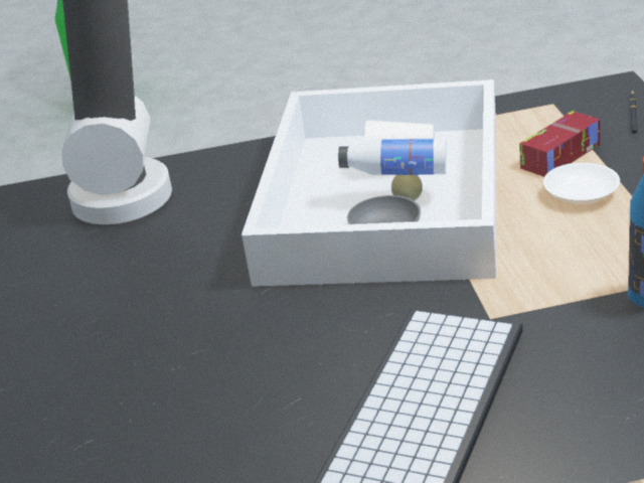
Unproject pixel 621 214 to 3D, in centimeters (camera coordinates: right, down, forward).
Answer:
(38.0, -3.4, 144.1)

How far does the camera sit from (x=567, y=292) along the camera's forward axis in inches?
51.78

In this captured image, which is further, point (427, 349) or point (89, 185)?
point (89, 185)

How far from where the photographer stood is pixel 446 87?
165.1cm

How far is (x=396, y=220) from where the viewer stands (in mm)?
1483

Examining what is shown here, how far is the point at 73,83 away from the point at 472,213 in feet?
1.824

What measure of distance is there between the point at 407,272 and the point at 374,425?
0.277 m

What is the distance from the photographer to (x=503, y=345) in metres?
1.224

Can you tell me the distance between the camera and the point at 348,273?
1.380m

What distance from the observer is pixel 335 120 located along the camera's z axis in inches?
67.05

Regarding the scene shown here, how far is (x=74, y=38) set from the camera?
58.05 inches

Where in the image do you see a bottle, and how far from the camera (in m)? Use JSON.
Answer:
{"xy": [395, 156], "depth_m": 1.475}

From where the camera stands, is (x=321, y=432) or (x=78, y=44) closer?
(x=321, y=432)

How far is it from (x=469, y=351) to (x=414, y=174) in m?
0.345

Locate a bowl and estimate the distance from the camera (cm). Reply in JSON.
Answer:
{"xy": [384, 210], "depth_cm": 149.6}

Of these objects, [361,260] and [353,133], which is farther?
[353,133]

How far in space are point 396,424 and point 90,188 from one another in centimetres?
63.2

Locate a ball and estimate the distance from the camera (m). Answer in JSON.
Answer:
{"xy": [407, 186], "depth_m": 1.499}

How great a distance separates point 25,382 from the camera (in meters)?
1.299

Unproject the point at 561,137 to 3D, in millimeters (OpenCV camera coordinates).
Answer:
(327, -142, 1548)
